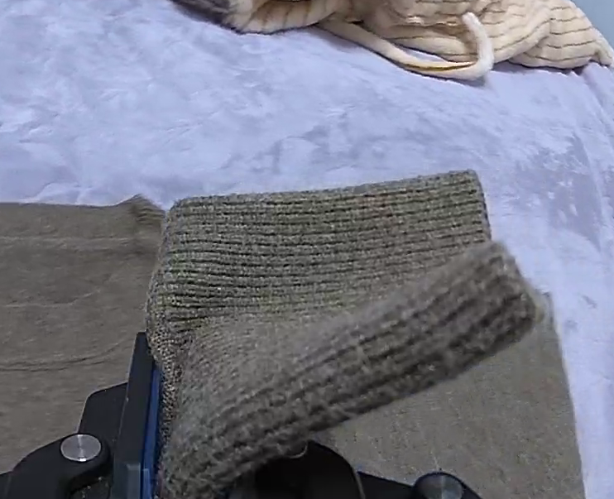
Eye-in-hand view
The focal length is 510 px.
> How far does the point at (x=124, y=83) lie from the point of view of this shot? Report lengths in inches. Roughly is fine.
13 inches
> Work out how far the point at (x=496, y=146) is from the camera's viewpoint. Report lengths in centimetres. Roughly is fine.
41 centimetres
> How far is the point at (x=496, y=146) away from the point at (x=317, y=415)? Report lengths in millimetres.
392 millimetres
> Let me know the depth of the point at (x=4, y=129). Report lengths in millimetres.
264 millimetres
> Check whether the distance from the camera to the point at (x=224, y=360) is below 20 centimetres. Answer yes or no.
yes
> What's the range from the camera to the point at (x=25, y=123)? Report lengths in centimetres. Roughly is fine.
27 centimetres
